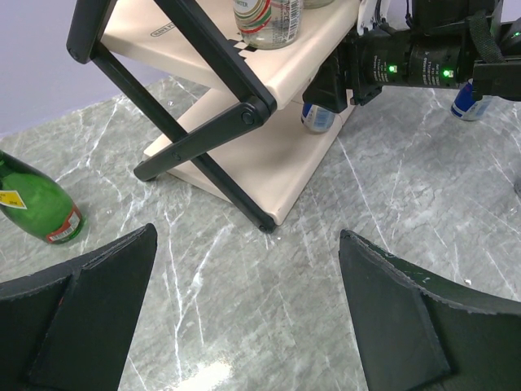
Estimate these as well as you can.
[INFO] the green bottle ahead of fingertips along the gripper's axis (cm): 15.1
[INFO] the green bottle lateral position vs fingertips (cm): 26.6 to the left
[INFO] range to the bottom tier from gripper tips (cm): 34.9
